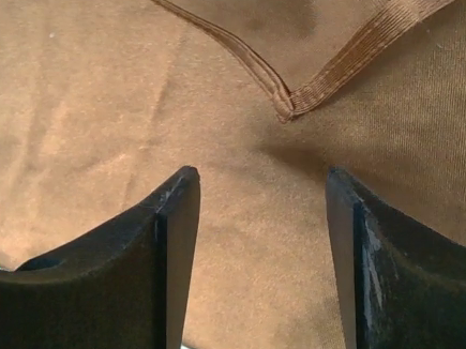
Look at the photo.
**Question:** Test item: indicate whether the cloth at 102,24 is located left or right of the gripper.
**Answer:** The answer is left.

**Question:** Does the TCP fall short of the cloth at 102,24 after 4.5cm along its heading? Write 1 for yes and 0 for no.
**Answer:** 1

